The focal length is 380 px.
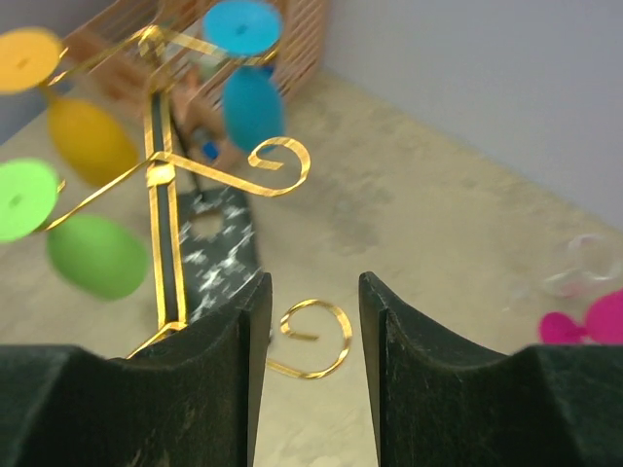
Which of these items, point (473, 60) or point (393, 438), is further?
point (473, 60)

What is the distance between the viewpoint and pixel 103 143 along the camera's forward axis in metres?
0.437

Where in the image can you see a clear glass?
[584, 258]

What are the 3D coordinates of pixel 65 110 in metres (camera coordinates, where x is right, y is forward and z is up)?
(-0.270, 0.404, 0.137)

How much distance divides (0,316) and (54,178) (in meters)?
0.361

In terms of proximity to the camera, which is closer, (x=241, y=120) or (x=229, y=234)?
(x=241, y=120)

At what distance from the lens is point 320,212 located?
64.0 centimetres

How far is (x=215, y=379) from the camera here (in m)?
0.068

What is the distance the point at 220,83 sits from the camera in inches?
25.75

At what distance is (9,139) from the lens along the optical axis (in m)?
0.658

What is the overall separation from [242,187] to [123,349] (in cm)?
35.7

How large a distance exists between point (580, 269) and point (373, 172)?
15.33 inches

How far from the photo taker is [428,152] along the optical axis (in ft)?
2.329

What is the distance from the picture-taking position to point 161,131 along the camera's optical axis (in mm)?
340

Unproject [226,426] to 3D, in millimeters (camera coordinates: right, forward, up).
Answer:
(-18, 75, -37)

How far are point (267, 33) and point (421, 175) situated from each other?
402 mm

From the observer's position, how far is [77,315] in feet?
1.776

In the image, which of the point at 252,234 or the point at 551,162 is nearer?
the point at 252,234
